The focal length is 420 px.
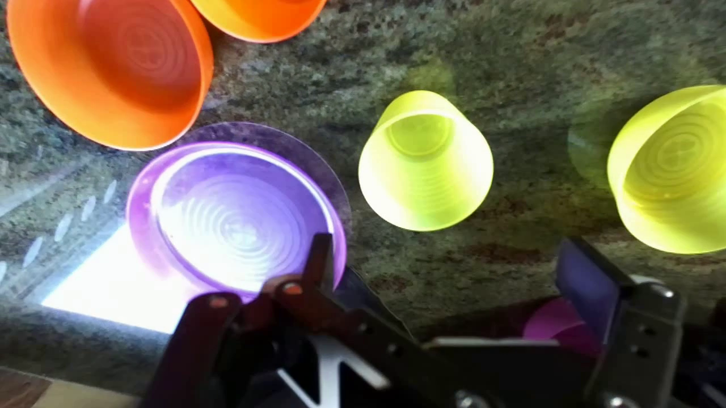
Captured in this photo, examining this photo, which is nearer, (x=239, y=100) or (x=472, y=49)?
(x=472, y=49)

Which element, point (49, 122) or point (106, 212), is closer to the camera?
point (49, 122)

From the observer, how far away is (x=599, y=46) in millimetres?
280

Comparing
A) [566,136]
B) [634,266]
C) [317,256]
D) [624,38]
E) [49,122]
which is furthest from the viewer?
[634,266]

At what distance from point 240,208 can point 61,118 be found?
0.138 m

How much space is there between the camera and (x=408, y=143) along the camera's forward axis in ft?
1.053

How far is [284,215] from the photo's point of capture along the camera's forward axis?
1.173 feet

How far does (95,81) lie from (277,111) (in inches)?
5.12

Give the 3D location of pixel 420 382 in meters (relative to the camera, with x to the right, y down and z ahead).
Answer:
(0.010, 0.031, 0.073)

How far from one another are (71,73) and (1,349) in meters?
0.392

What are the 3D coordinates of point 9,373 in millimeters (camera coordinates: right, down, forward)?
(-431, 202, 503)

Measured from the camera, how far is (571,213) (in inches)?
13.51

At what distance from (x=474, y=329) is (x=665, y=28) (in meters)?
0.291

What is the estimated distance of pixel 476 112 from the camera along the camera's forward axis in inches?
12.09

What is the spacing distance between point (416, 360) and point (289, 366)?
49 mm

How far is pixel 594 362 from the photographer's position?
84 millimetres

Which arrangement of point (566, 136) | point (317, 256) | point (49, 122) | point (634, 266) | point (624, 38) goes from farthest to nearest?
point (634, 266) → point (49, 122) → point (566, 136) → point (624, 38) → point (317, 256)

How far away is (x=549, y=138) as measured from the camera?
1.027ft

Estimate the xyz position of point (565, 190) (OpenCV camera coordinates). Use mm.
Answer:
(160, -12, 333)

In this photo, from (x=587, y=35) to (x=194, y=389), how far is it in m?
0.305

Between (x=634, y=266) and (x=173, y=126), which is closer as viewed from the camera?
(x=173, y=126)

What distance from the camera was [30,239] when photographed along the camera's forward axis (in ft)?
1.300

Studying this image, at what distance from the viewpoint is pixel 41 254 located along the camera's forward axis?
406 mm
